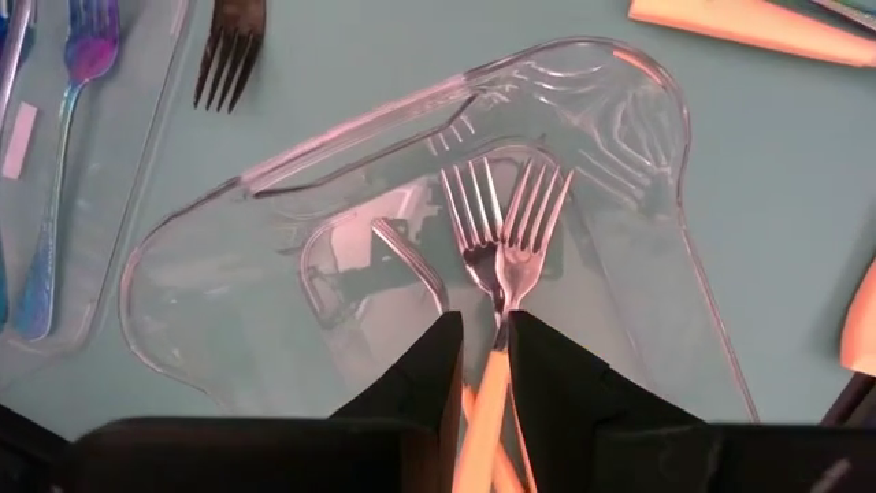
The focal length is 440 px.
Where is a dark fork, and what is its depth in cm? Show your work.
Position in the image: (236, 39)
Opposite edges: (204, 48), (255, 58)
Size in pixels = √((255 - 204)² + (58 - 48)²) = 52 px
Actual size ≈ 2.6 cm
Depth = focal length × actual size / size in pixels = 440 × 2.6 / 52 = 22.0 cm
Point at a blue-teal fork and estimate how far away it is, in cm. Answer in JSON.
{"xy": [92, 39], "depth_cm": 21.3}
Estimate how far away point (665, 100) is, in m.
0.211
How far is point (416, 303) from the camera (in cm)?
22.4
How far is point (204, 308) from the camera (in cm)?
23.1
